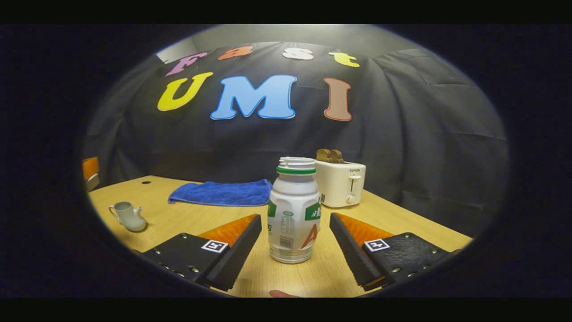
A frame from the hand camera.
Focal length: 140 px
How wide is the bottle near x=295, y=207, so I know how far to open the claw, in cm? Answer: 6.0 centimetres
